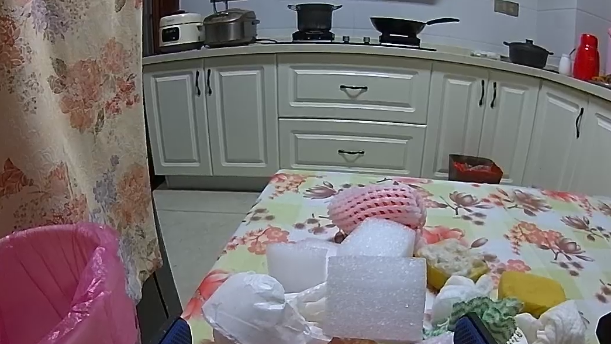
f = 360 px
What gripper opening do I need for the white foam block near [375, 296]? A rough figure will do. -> 6 centimeters.
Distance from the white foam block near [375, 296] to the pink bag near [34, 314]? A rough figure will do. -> 38 centimeters.
